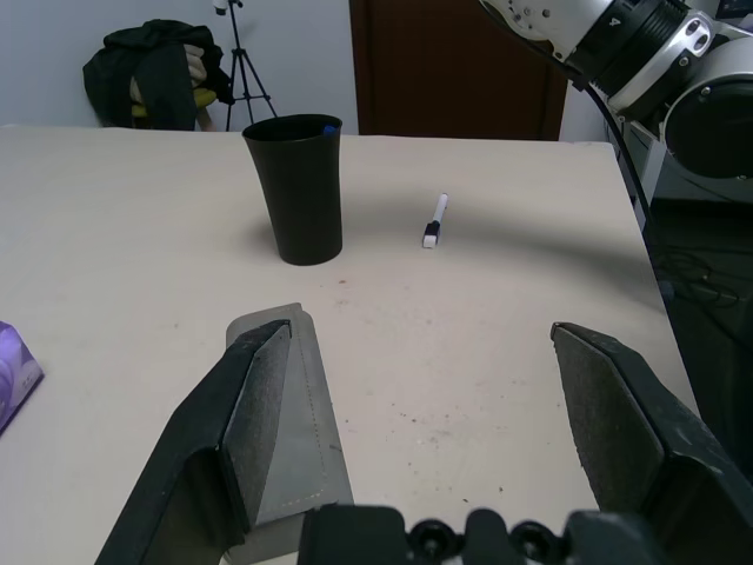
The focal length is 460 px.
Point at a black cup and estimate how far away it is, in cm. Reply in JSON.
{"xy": [294, 150], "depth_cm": 34.4}
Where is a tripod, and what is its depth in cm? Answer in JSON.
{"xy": [241, 59], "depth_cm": 213.6}
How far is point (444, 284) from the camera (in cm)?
37.4
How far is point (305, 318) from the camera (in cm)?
30.8
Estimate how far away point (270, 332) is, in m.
0.107
